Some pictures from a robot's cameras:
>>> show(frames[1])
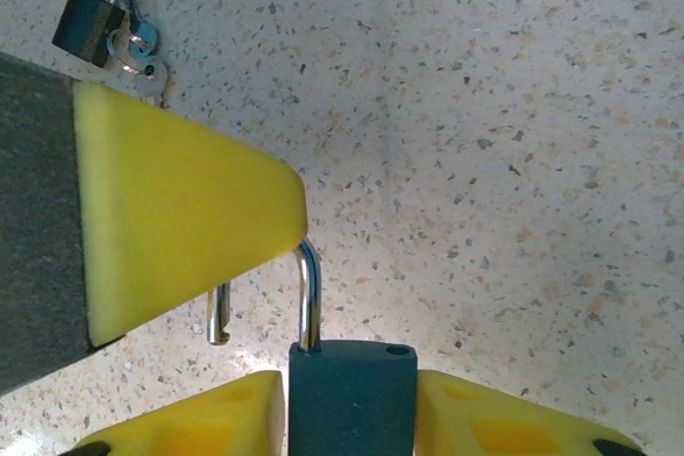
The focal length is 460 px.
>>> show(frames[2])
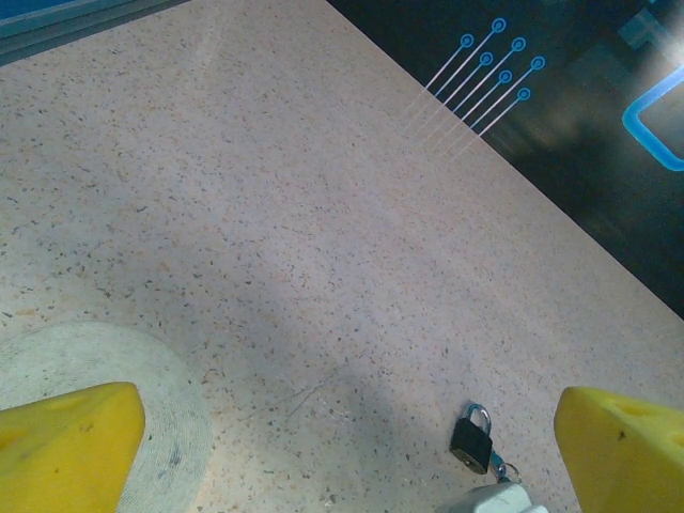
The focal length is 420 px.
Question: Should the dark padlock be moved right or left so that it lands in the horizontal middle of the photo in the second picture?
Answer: left

